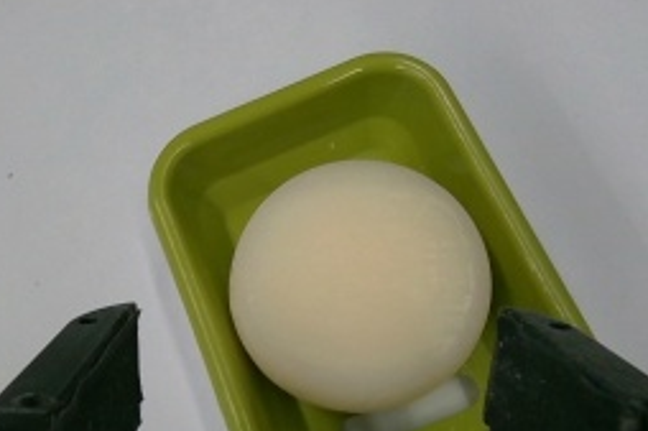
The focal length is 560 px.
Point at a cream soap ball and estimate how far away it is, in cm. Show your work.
Pixel: (360, 269)
Edges: (230, 286), (491, 286)
Apparent span = 491 − 230 = 261 px
Real span ≈ 6.5 cm
Depth = focal length × real span / apparent span = 560 × 6.5 / 261 = 13.9 cm
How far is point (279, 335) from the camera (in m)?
0.138
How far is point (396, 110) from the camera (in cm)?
17.2
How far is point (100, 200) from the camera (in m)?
0.205
